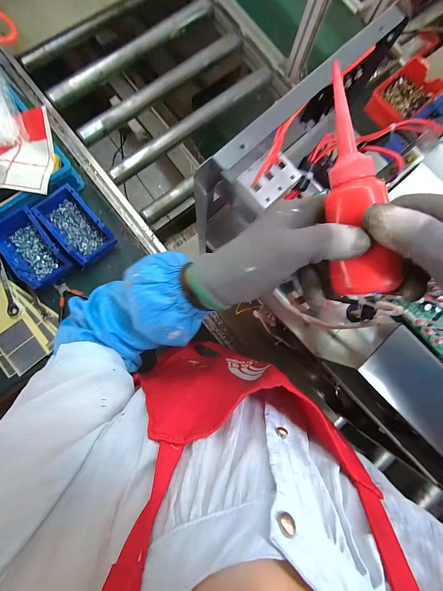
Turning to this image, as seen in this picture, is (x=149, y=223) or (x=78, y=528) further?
(x=149, y=223)

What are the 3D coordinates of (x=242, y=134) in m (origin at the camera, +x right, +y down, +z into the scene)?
(0.019, -0.154, 0.237)

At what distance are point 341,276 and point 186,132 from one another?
0.765m

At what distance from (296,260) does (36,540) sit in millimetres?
223

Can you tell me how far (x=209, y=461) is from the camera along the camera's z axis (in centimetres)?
17.5

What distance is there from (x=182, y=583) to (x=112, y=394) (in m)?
0.146

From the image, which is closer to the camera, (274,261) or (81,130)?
(274,261)

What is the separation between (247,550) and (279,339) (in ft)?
1.558

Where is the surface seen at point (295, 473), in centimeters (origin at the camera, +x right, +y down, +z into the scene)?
(5.2, 12.5, 17.6)

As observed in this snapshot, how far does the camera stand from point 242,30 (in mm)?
791

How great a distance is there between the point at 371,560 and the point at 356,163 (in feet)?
0.822

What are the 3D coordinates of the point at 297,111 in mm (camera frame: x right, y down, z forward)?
(73, -176, 238)

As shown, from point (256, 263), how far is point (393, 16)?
31.3 cm

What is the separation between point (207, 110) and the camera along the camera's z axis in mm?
747

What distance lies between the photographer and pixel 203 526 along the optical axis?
0.139 metres

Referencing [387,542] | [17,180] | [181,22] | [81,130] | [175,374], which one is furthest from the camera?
[181,22]

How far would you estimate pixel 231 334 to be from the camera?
25.83 inches

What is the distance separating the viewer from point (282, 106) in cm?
23.4

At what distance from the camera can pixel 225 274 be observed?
20.4cm

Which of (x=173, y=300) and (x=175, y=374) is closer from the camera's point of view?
(x=173, y=300)

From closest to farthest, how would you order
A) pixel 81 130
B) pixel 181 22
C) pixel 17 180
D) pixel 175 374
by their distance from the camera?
pixel 175 374 → pixel 17 180 → pixel 81 130 → pixel 181 22

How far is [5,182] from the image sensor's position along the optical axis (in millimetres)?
534

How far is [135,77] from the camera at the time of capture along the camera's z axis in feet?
3.497
